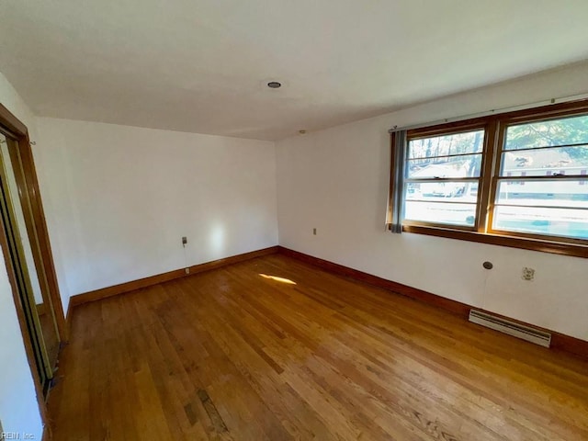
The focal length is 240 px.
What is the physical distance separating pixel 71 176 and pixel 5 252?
203cm

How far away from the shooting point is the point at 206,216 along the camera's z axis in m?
3.92

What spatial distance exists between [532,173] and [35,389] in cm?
391

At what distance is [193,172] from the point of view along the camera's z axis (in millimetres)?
3691

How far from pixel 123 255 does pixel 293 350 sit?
2.67m

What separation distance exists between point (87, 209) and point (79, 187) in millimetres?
265

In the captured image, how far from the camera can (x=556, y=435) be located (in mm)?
1364

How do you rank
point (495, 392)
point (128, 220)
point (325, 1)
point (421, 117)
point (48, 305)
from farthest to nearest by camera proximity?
1. point (128, 220)
2. point (421, 117)
3. point (48, 305)
4. point (495, 392)
5. point (325, 1)

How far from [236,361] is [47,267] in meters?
1.90

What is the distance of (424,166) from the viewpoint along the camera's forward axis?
2.77m

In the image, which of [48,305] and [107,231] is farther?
[107,231]

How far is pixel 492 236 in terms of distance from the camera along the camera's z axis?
90.9 inches

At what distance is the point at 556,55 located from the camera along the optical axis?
1637 mm

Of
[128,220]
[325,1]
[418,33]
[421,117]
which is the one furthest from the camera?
[128,220]

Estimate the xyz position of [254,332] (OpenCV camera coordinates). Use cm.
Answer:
(-40, 111, 236)

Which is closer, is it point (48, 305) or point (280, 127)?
point (48, 305)

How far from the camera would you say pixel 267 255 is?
475cm

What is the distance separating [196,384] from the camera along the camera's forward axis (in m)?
1.76

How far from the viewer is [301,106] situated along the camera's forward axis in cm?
252

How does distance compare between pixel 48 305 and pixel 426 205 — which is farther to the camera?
pixel 426 205

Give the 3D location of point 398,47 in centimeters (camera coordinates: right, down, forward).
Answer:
(64, -107, 146)

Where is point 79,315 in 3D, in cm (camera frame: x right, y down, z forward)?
(-247, 109, 273)

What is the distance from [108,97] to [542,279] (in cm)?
419
